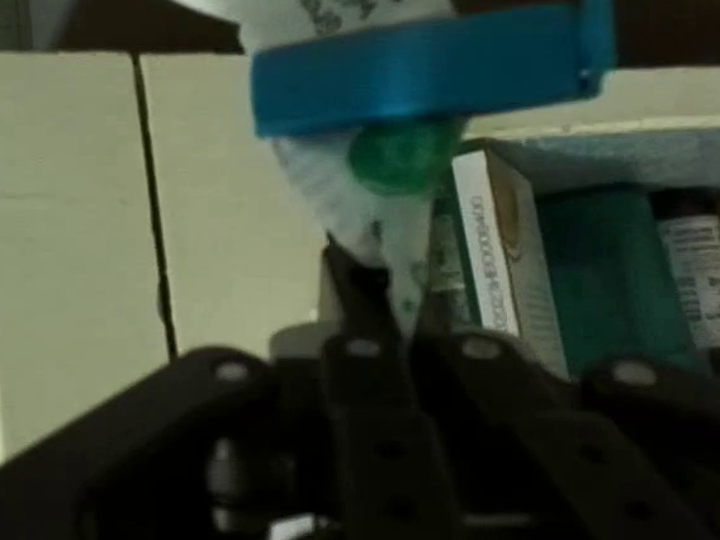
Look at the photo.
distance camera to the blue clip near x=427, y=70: 13.9 centimeters
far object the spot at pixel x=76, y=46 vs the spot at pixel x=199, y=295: the spot at pixel x=76, y=46
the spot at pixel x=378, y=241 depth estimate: 15.1 centimeters
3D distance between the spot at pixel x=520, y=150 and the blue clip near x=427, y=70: 19.9 centimeters
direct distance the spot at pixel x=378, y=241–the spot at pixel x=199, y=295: 9.3 centimeters
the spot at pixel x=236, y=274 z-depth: 23.8 centimeters
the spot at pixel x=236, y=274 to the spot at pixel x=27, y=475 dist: 14.3 centimeters
